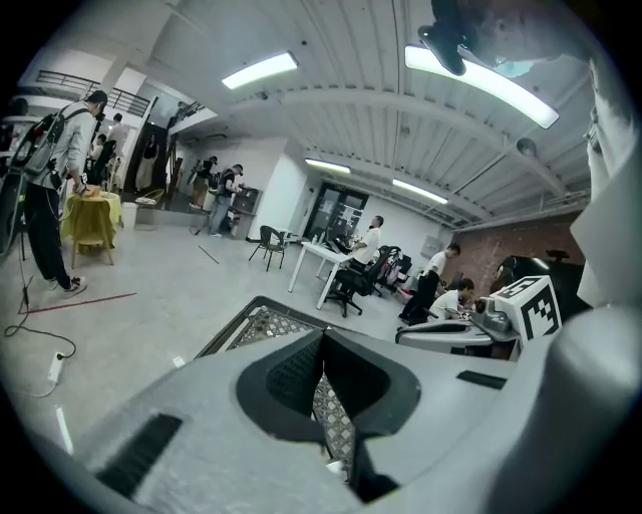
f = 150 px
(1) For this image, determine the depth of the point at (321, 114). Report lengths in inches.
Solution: Roughly 81.8 inches.
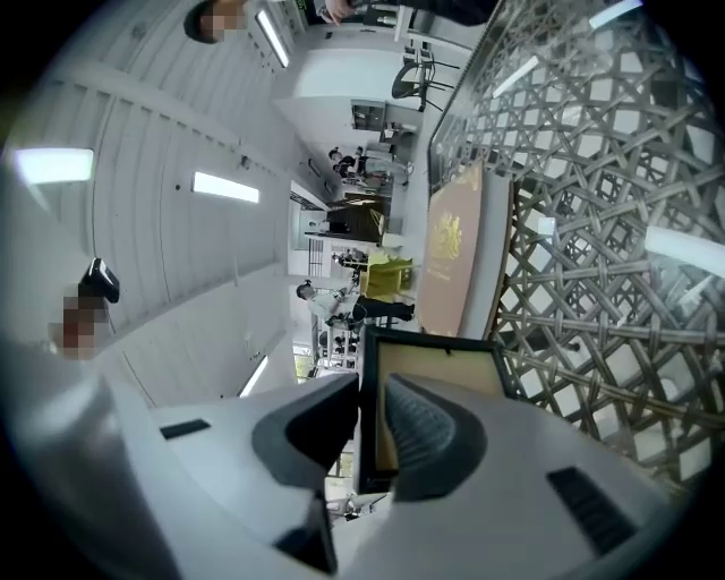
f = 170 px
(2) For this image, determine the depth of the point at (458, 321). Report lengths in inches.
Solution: Roughly 6.7 inches.
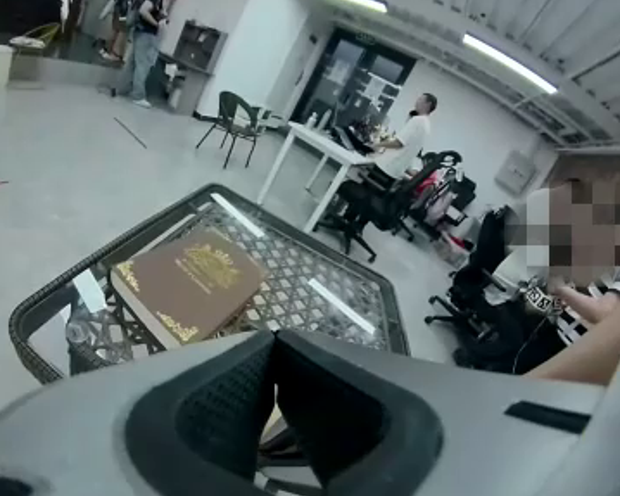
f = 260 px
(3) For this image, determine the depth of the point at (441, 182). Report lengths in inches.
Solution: Roughly 133.0 inches.
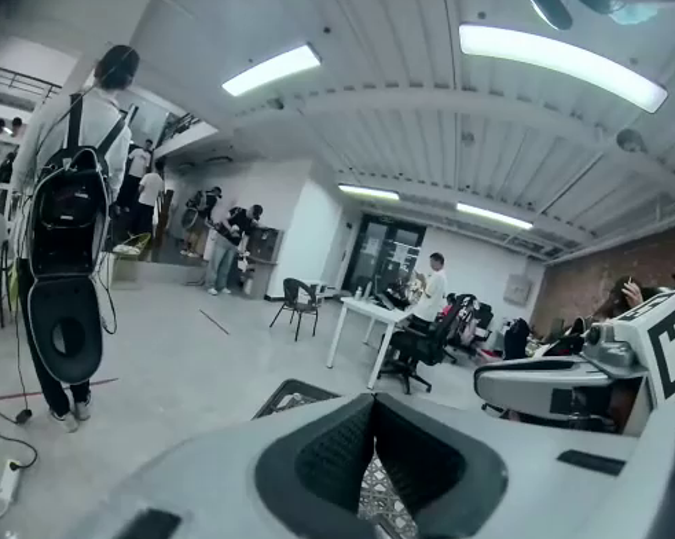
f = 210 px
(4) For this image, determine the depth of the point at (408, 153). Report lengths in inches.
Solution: Roughly 109.3 inches.
